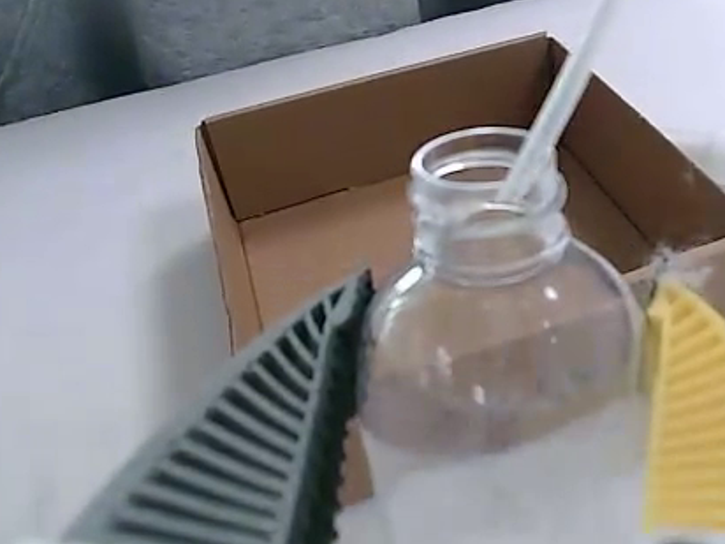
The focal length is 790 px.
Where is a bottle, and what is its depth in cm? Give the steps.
Position in the image: (505, 418)
Endpoints: (365, 358), (637, 358)
Size in pixels = 637 - 365 = 272 px
Actual size ~ 3.9 cm
Distance from the camera = focal length * actual size / size in pixels = 790 * 3.9 / 272 = 11.3 cm
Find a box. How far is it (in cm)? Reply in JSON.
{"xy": [305, 171], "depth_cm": 33.6}
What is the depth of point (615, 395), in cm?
11.1
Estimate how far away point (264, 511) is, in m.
0.08
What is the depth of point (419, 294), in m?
0.11
